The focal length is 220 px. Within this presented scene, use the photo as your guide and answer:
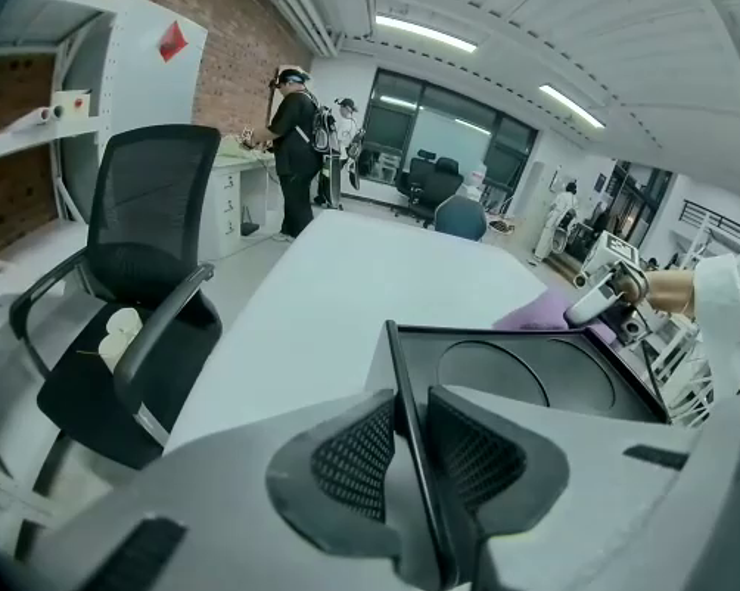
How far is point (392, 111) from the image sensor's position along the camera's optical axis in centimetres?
350.4

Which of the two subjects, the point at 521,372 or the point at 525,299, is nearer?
the point at 521,372

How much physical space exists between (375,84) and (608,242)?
16.250 ft

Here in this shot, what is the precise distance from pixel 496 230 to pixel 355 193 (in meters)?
2.788

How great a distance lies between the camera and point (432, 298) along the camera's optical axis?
36.3cm

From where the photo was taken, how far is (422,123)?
3.568m

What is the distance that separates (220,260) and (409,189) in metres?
3.130

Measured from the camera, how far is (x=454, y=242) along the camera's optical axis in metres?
0.614

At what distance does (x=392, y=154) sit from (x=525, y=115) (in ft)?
9.600

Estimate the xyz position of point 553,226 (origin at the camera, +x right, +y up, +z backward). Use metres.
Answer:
(3.493, 1.327, -3.276)

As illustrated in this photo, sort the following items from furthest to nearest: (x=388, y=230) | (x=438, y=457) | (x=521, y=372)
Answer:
(x=388, y=230) → (x=521, y=372) → (x=438, y=457)

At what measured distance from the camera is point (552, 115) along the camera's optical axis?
2721 mm

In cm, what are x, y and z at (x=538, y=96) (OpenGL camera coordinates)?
(285.3, 358.4, -236.8)

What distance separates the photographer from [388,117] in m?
3.571

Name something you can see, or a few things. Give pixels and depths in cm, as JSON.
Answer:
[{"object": "box", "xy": [526, 378], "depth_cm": 12.3}]

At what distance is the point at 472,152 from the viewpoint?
12.261ft

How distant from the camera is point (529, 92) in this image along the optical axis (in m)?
2.388

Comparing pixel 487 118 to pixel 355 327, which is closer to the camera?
pixel 355 327
